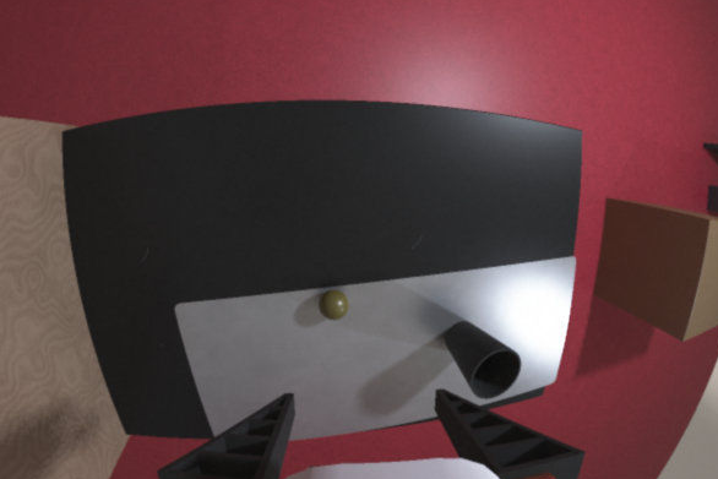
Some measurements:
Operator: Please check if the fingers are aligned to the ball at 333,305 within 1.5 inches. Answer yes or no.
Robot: yes
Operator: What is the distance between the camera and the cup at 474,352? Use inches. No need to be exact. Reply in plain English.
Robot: Looking through the camera, the cup at 474,352 is about 17 inches away.
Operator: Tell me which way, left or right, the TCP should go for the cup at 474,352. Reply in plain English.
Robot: To center on the cup at 474,352, the arm must translate right.
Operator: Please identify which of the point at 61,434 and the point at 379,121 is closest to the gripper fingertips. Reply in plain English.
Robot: Weighing the point at 61,434 against the point at 379,121, the one closer to the hand is the point at 379,121.
